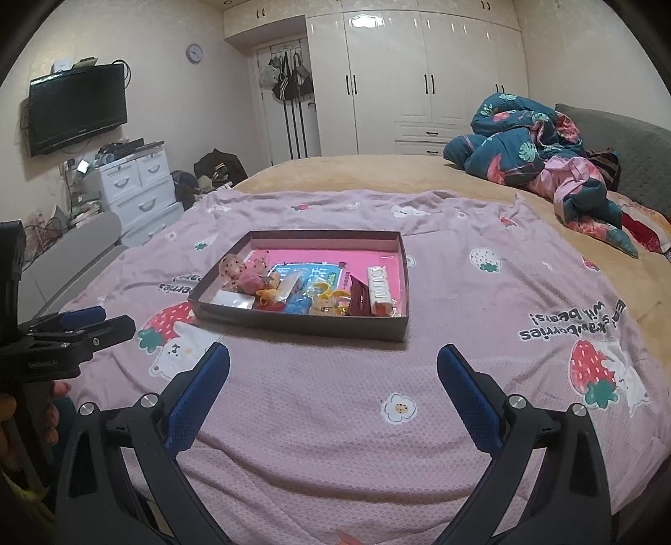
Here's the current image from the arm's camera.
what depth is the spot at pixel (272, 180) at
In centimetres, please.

About 113.6 centimetres

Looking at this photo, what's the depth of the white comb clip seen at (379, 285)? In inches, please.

About 12.8 inches

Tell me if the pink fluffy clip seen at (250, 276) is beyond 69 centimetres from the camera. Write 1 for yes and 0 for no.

0

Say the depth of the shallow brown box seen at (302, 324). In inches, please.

About 11.9 inches

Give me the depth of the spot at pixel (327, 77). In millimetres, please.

About 2072 millimetres

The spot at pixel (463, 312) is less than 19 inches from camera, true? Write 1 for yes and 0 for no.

1

